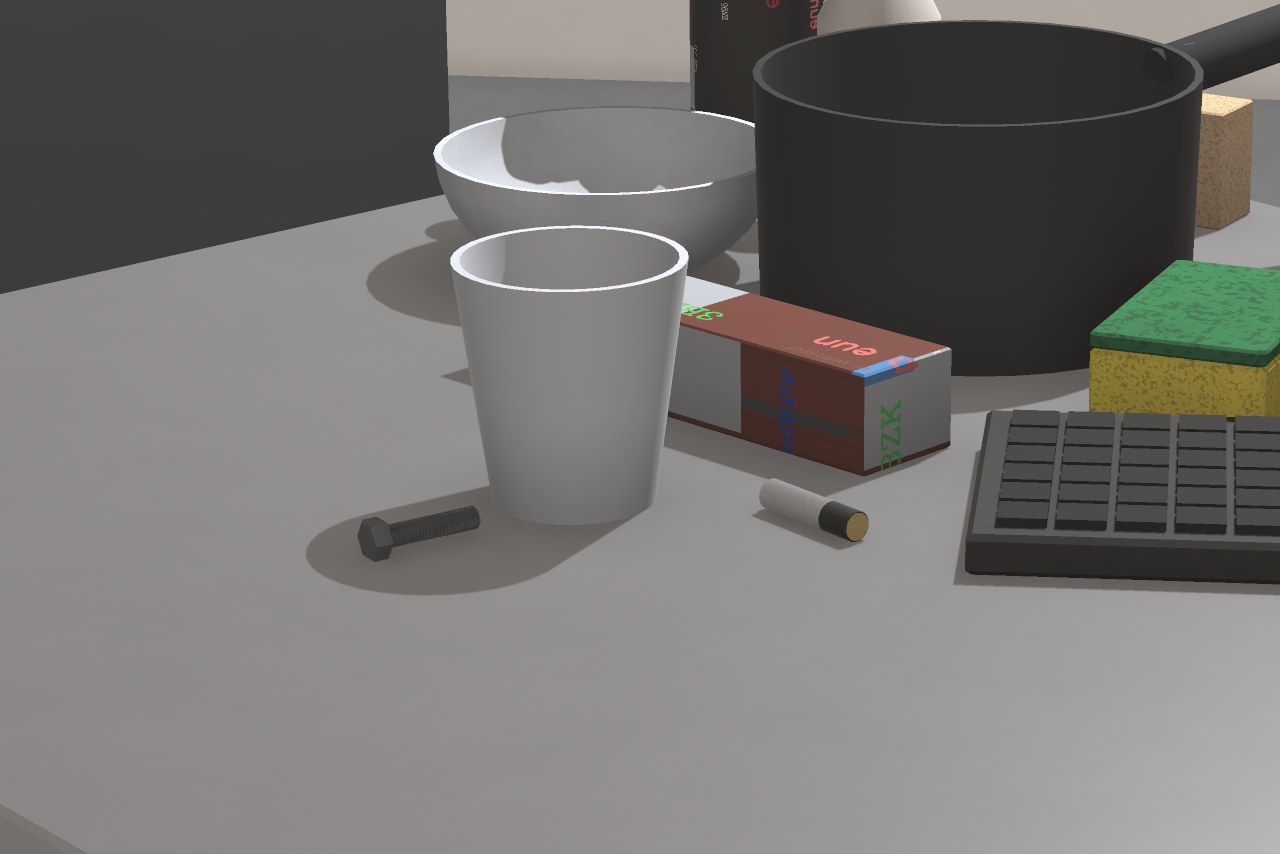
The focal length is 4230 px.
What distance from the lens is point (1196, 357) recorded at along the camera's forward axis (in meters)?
1.465

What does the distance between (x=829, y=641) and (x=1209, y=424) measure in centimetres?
20.6

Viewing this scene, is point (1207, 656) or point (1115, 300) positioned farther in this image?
point (1115, 300)

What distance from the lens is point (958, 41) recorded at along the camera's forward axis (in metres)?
1.679

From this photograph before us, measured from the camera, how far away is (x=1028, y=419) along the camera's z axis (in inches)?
57.07

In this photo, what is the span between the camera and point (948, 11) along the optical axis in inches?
208.14

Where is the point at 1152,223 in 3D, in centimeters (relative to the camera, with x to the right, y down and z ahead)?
(18.9, -7.5, 155.8)

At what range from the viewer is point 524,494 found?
1.405 metres

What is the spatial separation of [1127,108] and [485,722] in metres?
0.521

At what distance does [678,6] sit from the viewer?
5348mm

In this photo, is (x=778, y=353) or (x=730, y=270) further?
(x=730, y=270)

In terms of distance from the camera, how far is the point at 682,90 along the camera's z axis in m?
5.337

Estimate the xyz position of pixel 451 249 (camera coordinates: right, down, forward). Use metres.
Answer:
(-0.077, -0.072, 1.722)

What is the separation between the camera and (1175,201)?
1569 millimetres

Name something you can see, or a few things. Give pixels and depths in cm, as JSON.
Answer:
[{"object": "cup", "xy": [571, 365], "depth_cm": 137.9}, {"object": "sponge", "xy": [1192, 345], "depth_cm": 146.4}]

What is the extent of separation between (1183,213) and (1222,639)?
1.037 feet

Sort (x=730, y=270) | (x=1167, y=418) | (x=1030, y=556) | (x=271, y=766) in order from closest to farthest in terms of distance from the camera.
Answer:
(x=271, y=766) < (x=1030, y=556) < (x=1167, y=418) < (x=730, y=270)

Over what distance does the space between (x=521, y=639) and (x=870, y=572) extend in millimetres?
124
